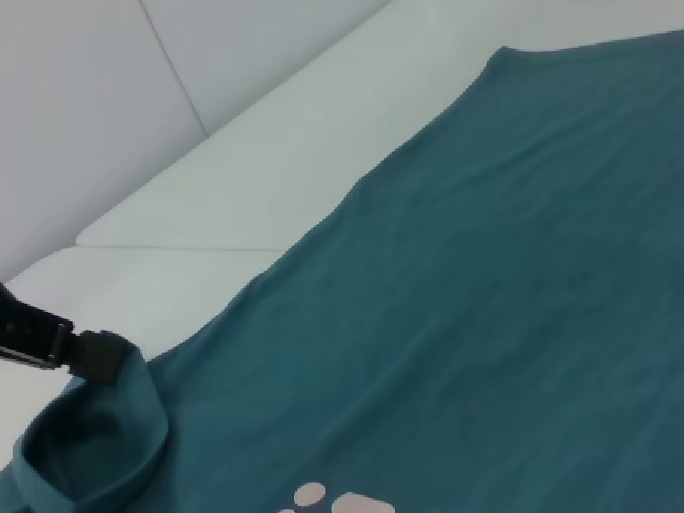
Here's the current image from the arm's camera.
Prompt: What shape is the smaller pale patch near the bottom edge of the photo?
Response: A rounded oval.

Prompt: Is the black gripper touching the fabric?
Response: Yes, the dark gripper tip is right up against a raised fold of the fabric.

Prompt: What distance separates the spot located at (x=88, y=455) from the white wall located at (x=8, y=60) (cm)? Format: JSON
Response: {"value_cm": 49.0}

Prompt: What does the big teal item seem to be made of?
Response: It seems to be made of a soft woven or knitted fabric.

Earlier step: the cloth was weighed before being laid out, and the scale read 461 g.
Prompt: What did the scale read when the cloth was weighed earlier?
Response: The scale read 461 g.

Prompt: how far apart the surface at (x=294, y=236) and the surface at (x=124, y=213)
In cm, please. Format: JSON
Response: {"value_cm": 27.9}

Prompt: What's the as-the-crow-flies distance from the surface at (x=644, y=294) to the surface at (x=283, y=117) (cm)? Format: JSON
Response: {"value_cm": 56.1}

